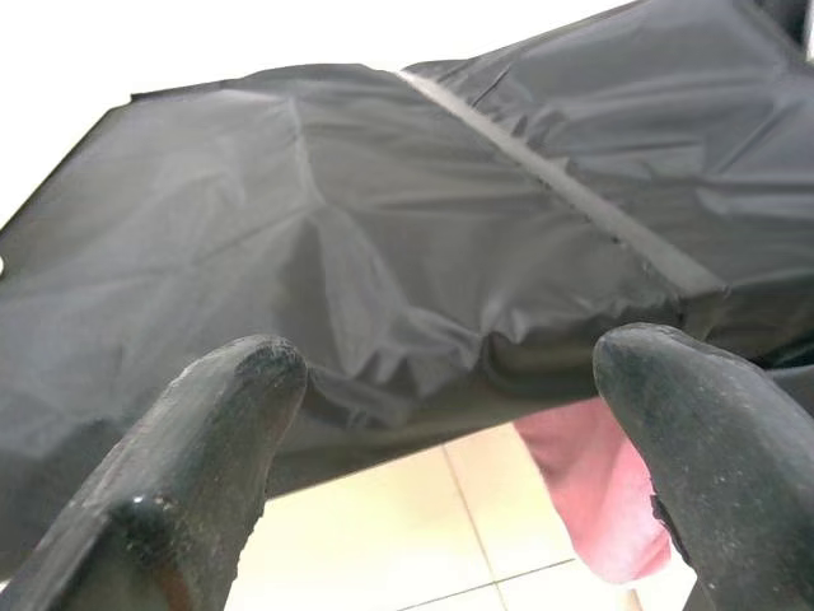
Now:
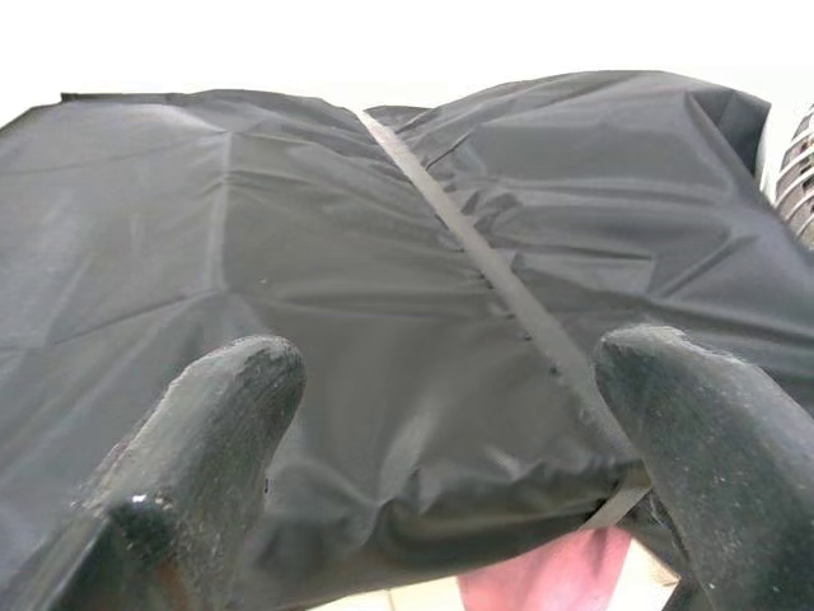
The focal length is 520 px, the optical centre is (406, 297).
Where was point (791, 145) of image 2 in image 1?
out of view
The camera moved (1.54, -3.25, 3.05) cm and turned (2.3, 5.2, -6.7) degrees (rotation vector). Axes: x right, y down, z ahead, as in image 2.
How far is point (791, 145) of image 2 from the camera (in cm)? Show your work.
In image 1: out of view, so can't triangulate
Depth ≈ 28.9 cm
